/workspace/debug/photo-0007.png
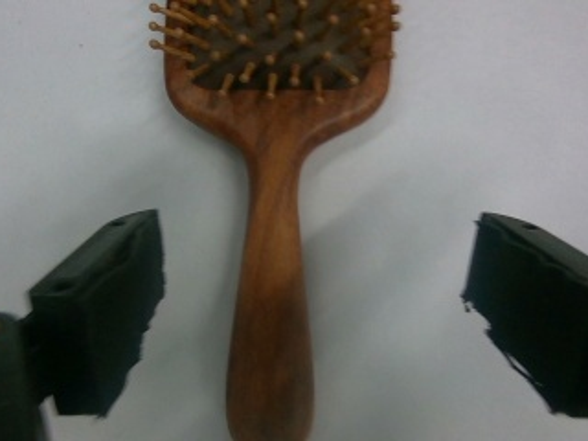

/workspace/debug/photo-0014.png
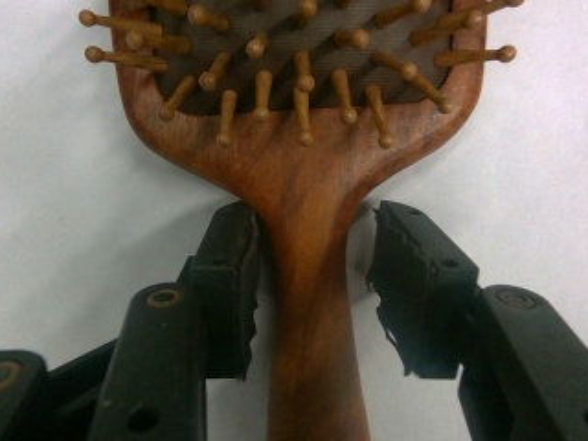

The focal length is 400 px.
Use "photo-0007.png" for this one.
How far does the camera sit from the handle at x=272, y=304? about 134 millimetres
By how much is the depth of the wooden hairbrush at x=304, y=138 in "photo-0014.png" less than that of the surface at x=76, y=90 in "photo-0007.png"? 87 millimetres
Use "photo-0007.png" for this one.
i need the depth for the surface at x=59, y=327 about 63 millimetres
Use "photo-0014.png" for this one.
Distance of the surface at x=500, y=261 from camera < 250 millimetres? yes
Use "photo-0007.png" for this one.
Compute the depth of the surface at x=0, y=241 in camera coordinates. about 151 millimetres
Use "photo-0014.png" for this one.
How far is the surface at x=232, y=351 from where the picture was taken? about 70 millimetres
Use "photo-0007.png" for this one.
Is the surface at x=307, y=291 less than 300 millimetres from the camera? yes
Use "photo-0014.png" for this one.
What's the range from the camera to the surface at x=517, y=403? about 52 millimetres
